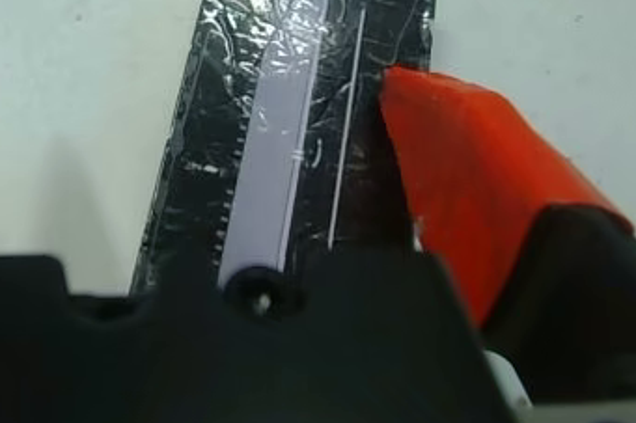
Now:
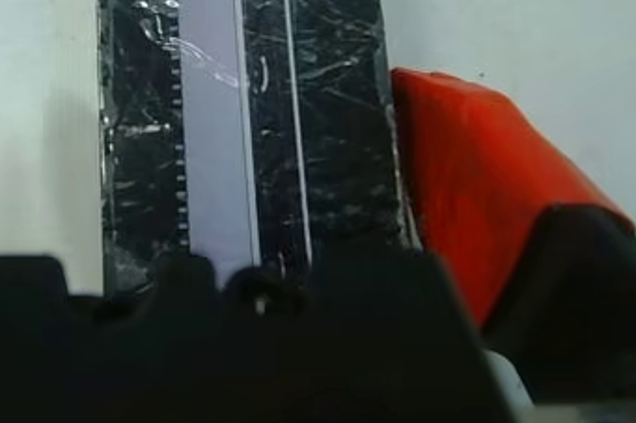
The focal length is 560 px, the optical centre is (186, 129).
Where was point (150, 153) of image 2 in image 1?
[202, 189]
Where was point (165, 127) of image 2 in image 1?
[221, 171]
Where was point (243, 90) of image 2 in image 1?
[297, 161]
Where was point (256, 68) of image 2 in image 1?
[312, 146]
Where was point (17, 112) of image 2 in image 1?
[67, 120]
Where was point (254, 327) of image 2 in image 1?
on the gripper
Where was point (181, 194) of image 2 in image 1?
[221, 233]
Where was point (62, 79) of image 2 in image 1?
[118, 104]
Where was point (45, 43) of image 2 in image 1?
[112, 68]
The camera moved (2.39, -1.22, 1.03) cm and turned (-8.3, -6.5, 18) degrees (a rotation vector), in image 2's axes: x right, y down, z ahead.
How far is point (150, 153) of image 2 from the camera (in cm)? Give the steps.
Same point in image 1: (202, 189)
Lens distortion: small
With the camera's turn undone = (202, 189) rotated by (8.3, 6.5, -18) degrees = (270, 91)
Parallax in x = 270 - 150 = 120 px
Pixels from centre = 270 - 186 = 84 px
Depth = (focal length * move right - pixels from centre * move ahead) / parallax = (560 * 2.39 - 84 * 1.03) / 120 = (1338.4 - 86.52) / 120 = 1251.88 / 120 = 10.4 cm
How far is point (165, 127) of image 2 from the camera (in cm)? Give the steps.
Same point in image 1: (221, 171)
Lens distortion: small
With the camera's turn undone = (221, 171) rotated by (8.3, 6.5, -18) degrees = (283, 68)
Parallax in x = 283 - 165 = 118 px
Pixels from centre = 283 - 186 = 97 px
Depth = (focal length * move right - pixels from centre * move ahead) / parallax = (560 * 2.39 - 97 * 1.03) / 118 = (1338.4 - 99.91) / 118 = 1238.49 / 118 = 10.5 cm
